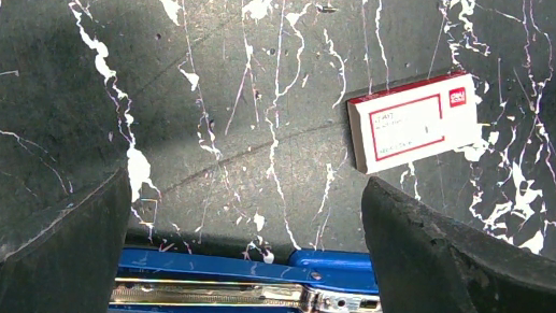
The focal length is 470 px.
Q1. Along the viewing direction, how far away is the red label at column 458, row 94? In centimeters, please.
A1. 24.6 centimeters

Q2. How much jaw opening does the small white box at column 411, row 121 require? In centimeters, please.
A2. 4.1 centimeters

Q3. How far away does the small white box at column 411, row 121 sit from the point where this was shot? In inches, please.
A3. 9.5 inches

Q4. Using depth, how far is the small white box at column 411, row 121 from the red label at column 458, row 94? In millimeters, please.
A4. 30 millimeters

